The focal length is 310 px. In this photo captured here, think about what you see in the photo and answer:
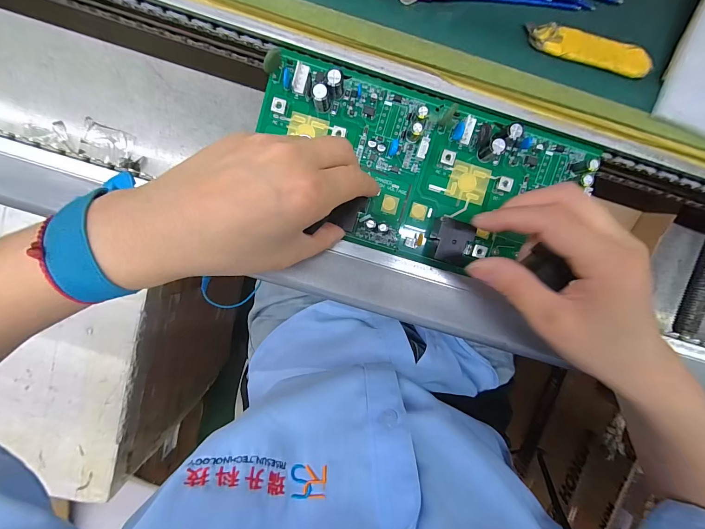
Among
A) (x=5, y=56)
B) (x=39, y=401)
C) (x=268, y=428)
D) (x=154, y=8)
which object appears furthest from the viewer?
(x=39, y=401)

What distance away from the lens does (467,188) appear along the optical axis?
0.801ft

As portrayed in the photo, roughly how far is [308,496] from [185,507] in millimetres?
70

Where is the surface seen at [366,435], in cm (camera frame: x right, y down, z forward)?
(1.0, 11.9, 21.7)

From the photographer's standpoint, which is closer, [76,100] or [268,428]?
[268,428]

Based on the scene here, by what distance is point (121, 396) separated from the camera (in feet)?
1.649

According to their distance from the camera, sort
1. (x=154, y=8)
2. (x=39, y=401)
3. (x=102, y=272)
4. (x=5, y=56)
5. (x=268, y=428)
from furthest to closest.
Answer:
(x=39, y=401)
(x=5, y=56)
(x=154, y=8)
(x=268, y=428)
(x=102, y=272)

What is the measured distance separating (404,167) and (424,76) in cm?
6.6

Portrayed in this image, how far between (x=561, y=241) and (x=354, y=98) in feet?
0.567

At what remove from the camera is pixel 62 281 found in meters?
0.134

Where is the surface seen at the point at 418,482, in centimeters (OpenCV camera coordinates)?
(3.8, 12.5, 17.9)

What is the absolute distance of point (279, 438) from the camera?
0.644 ft

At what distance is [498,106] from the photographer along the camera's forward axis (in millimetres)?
233

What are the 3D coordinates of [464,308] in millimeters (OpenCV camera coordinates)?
(87, 34, 243)

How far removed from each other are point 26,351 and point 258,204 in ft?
1.978

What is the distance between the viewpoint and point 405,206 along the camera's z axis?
0.246m

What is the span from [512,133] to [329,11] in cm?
15.4

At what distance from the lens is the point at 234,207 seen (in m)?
0.144

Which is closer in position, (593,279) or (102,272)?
(102,272)

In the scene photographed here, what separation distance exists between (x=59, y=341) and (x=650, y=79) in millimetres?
771

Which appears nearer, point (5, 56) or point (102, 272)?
point (102, 272)

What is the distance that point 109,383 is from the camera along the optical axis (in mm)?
500

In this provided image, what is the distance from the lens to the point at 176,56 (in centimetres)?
33.1
